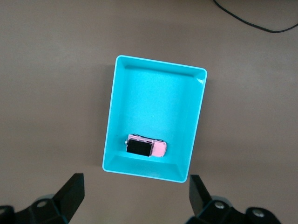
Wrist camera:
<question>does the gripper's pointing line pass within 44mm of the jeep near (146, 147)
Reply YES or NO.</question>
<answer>NO</answer>
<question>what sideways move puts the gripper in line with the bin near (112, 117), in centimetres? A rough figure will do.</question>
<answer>Roughly 9cm left for the bin near (112, 117).</answer>
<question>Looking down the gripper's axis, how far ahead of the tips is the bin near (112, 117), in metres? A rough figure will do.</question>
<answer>Around 0.36m to go.</answer>
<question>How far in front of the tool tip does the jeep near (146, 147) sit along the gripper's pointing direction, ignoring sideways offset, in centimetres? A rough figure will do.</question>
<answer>Estimated 37cm.</answer>
